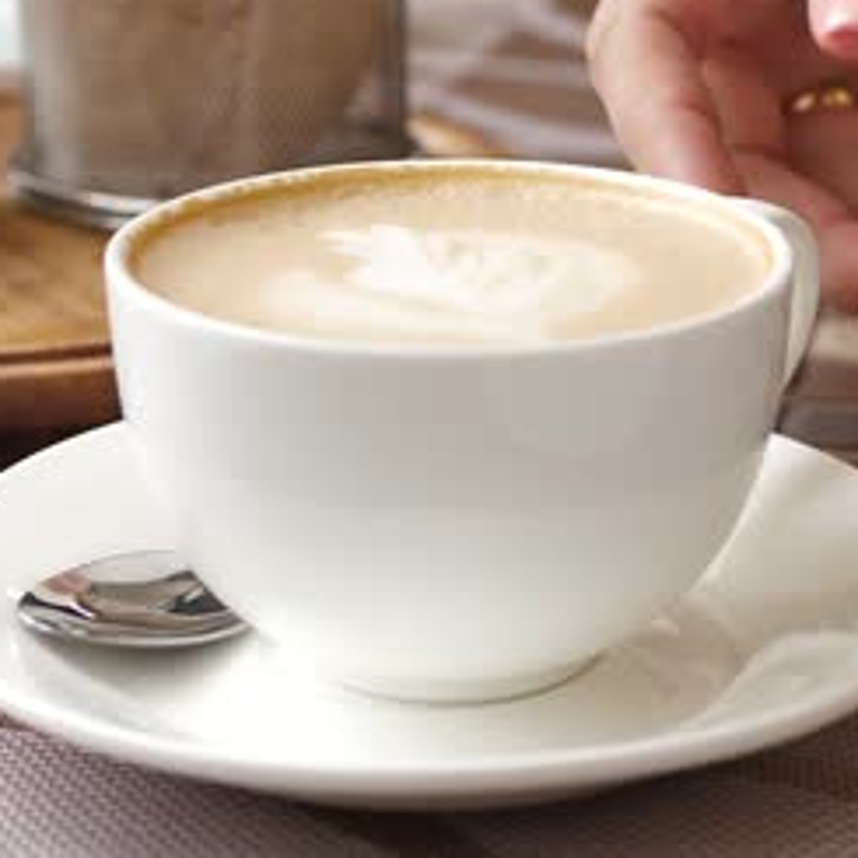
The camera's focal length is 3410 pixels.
What distance is the white saucer near x=337, y=744 from the camera at? Round it. Reply in plain English.
=> 52 centimeters from the camera.
I need the width of the white coffee cup near x=457, y=464. Round it. Reply in plain English.
=> Somewhere near 9 centimeters.
depth from camera for the white coffee cup near x=457, y=464
Round it. Reply in plain English.
=> About 51 centimeters.
